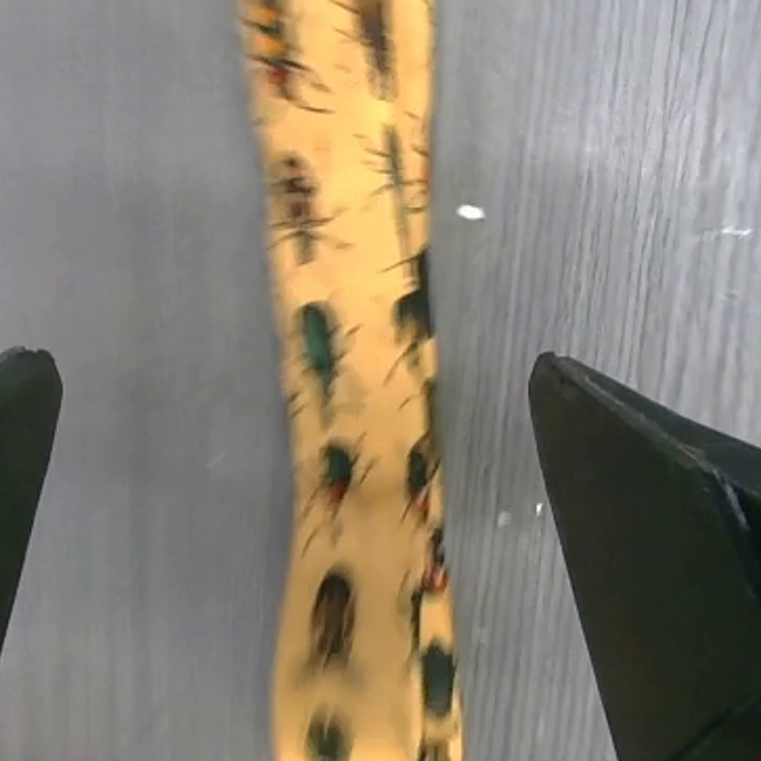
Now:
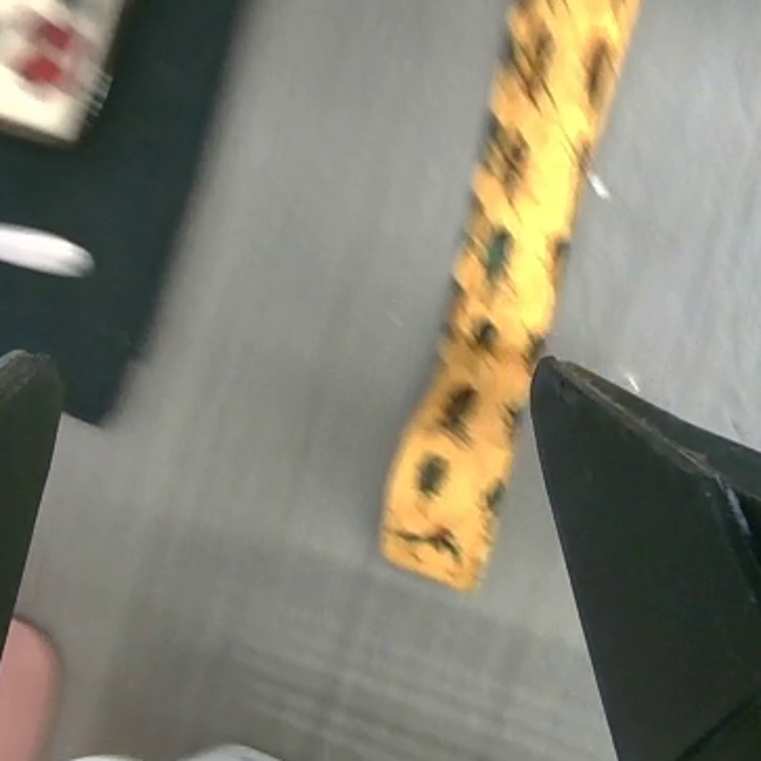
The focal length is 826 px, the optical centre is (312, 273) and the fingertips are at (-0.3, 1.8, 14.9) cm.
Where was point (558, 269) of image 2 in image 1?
[413, 339]
